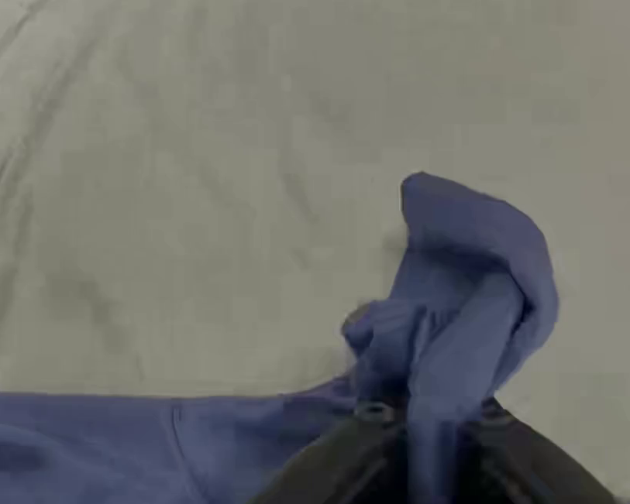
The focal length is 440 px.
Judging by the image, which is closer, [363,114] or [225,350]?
[225,350]

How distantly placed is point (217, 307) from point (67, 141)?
178mm

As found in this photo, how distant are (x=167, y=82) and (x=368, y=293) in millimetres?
215

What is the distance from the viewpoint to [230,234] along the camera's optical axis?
0.702 ft

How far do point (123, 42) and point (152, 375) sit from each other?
11.53 inches

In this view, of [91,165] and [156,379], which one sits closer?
[156,379]

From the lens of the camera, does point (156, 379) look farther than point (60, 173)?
No

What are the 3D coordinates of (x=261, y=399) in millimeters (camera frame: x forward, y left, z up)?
(164, 22, -55)

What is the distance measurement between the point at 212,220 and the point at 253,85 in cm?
10.8

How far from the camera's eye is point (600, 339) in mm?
158

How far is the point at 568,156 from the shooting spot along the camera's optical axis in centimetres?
21.2

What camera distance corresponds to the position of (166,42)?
325 millimetres

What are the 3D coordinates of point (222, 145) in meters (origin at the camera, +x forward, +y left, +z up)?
(0.248, 0.055, 0.059)

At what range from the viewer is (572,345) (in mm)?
160

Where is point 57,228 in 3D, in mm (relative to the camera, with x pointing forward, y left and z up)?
(232, 149, 9)

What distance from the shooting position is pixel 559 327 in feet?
0.54

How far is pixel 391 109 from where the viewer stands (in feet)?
0.81

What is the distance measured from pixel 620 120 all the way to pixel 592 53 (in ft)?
0.27

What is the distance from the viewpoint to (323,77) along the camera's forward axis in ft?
0.90

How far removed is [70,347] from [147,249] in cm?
6.2

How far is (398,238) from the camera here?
0.20 m
